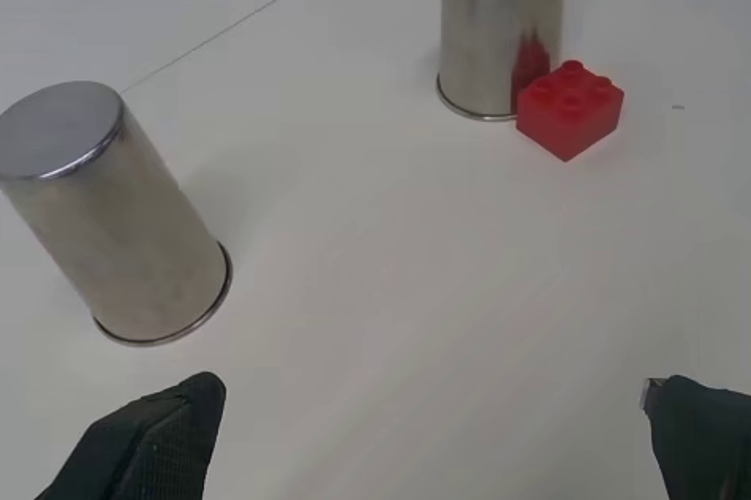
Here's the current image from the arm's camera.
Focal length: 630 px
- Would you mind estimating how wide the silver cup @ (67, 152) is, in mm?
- 47 millimetres
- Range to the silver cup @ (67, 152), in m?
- 0.187 metres
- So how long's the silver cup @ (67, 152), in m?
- 0.096 metres
